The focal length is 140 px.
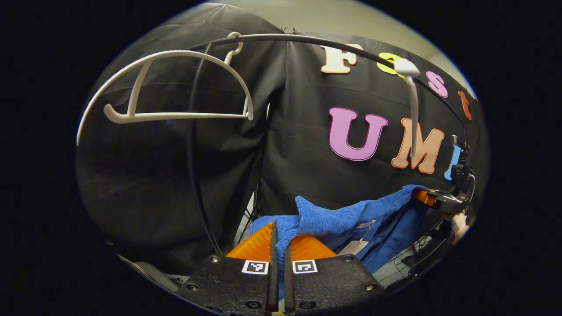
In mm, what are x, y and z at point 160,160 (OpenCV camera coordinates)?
(-399, 1, 340)

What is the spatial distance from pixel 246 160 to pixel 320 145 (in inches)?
15.79

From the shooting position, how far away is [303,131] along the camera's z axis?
0.753 meters

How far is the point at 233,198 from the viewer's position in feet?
2.346

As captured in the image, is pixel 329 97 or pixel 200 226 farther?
pixel 329 97

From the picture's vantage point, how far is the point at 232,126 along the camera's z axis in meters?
0.576

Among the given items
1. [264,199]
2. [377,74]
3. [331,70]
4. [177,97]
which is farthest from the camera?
[264,199]

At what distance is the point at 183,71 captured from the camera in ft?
0.901

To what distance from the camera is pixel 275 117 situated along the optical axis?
80.8 centimetres

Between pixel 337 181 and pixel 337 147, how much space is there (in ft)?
0.680

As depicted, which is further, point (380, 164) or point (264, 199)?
point (264, 199)

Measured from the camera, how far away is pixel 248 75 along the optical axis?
1.870ft

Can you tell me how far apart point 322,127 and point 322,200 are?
18.40 inches

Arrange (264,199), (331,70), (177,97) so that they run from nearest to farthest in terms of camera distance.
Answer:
(177,97) < (331,70) < (264,199)

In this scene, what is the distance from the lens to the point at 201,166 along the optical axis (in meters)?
0.493

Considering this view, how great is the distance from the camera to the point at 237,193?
740 mm

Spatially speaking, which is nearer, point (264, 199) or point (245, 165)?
point (245, 165)

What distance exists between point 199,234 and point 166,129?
1.962ft

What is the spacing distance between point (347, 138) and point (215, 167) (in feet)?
2.119

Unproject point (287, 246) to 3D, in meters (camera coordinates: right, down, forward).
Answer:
(0.005, 0.076, 0.090)

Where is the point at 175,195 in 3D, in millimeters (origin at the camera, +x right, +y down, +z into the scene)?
(-415, 158, 421)

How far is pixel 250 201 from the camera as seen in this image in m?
1.028

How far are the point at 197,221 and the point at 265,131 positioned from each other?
67.8cm
